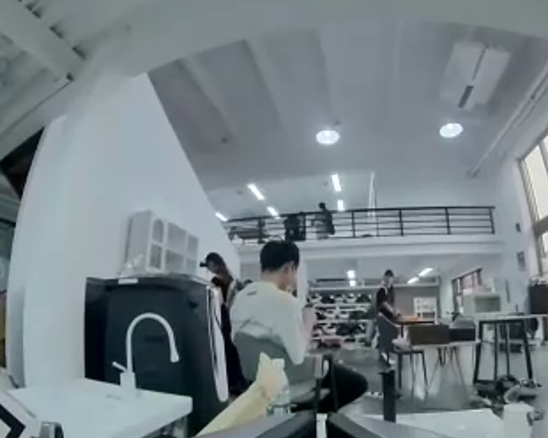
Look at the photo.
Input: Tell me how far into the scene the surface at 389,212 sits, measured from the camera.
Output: 6.27 m
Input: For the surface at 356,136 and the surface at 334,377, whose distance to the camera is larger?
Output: the surface at 356,136
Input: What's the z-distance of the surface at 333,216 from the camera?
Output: 6.70 m
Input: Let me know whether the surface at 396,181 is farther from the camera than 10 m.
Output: no
